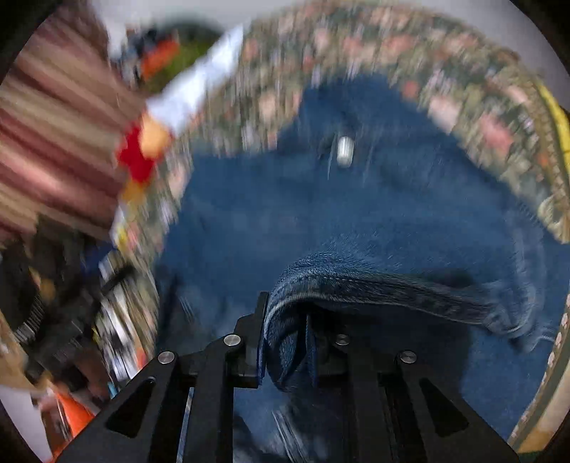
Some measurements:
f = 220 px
Operator: Is the surface at (340, 198) nearer than 6in to the camera or not? (yes/no)
Robot: No.
Operator: The surface at (336, 368) or the surface at (372, 62), farther from camera? Use a full sentence.
Robot: Of the surface at (336, 368) and the surface at (372, 62), the more distant from the viewpoint is the surface at (372, 62).
Operator: Camera-wise, the surface at (175, 67) or the surface at (157, 203), which is closer? Use a full sentence.
Robot: Measured from the camera, the closer of the surface at (175, 67) and the surface at (157, 203) is the surface at (157, 203).
Operator: Checking: how far is the surface at (324, 374) from my camera right now, in inches? Use a full sentence.
Robot: From where the picture was taken, the surface at (324, 374) is about 2.5in away.
Operator: I want to know how far the surface at (153, 175) is from the camera. (in inches) Use a full sentence.
Robot: The photo places the surface at (153, 175) at a depth of 14.5in.
Operator: How distant is the surface at (175, 67) from the surface at (372, 62), in inches? Use a full sentence.
Robot: distance from the surface at (372, 62) to the surface at (175, 67) is roughly 55.7in
